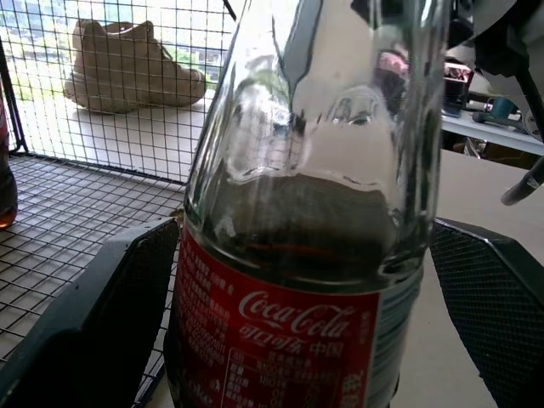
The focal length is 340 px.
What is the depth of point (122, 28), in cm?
51.8
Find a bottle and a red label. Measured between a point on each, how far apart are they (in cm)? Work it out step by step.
Bottle: at (297, 319), depth ~ 5.6 cm
Red label: at (259, 344), depth ~ 5.6 cm
Offset across the image ~ 0.8 cm
Depth offset = 5.6 - 5.6 = 0.0 cm
Distance = sqrt(offset across the image**2 + depth offset**2) = sqrt(0.8**2 + 0.0**2) = 0.8 cm
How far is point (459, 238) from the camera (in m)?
0.08
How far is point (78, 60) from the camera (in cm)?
48.6
